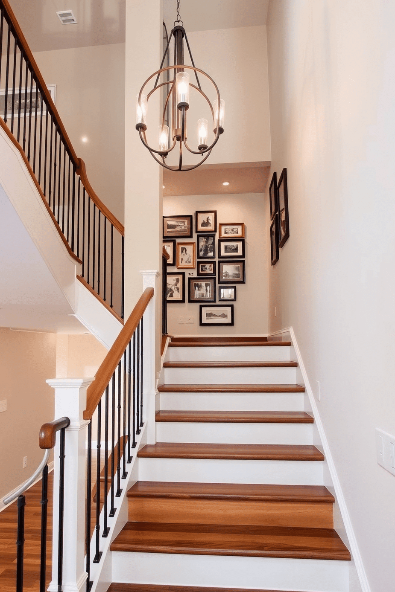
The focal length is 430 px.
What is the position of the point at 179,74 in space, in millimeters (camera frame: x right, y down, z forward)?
(-95, -1204, 2339)

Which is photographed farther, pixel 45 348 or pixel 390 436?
pixel 45 348

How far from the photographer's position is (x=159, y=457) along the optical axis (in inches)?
102

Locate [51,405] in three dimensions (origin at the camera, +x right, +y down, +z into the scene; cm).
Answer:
(-221, 167, 659)

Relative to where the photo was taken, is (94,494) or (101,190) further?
(101,190)

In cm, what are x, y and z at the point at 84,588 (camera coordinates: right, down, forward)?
(-46, 119, 178)

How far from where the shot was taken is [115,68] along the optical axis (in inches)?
224

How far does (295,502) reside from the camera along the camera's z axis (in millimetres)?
2281

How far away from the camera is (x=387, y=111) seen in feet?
4.73

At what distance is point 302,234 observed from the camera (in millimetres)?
3074

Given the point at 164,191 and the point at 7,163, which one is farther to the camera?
the point at 164,191

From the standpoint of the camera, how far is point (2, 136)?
2.11 m

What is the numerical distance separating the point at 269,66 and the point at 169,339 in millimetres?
3513

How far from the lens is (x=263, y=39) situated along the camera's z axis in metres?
5.34

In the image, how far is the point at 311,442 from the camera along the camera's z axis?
9.13 ft

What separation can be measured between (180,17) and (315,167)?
3766mm

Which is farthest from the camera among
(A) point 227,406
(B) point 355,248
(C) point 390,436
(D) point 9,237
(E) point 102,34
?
(E) point 102,34

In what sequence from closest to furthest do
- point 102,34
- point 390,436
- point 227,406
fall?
point 390,436
point 227,406
point 102,34

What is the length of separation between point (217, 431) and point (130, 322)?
95 centimetres

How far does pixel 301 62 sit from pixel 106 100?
344 centimetres

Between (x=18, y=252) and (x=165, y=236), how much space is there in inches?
155

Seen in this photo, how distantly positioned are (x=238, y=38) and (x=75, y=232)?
10.4ft

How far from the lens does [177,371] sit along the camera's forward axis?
3.49 metres
